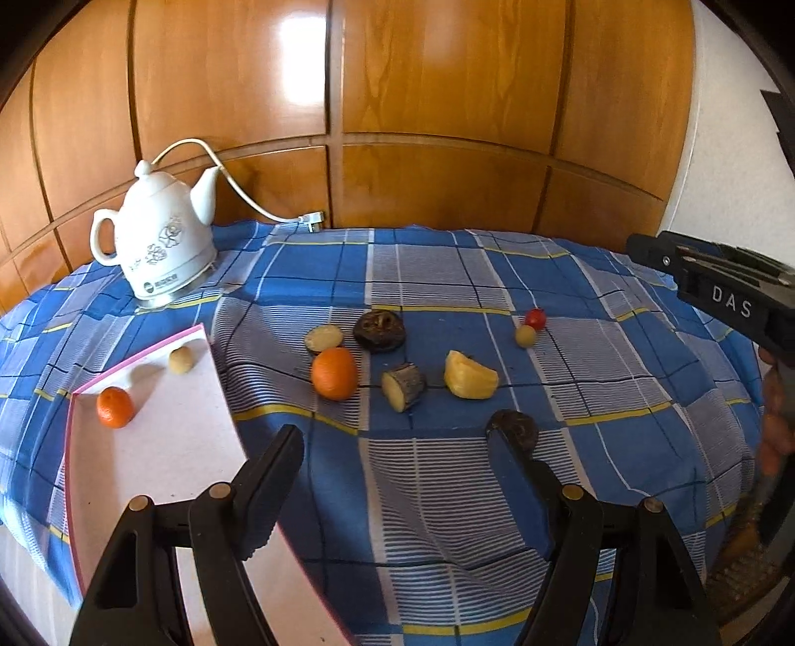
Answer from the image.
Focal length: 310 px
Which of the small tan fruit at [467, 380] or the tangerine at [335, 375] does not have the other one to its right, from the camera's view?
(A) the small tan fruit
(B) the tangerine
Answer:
A
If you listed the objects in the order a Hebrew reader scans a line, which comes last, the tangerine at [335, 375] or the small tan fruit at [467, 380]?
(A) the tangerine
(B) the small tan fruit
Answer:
A
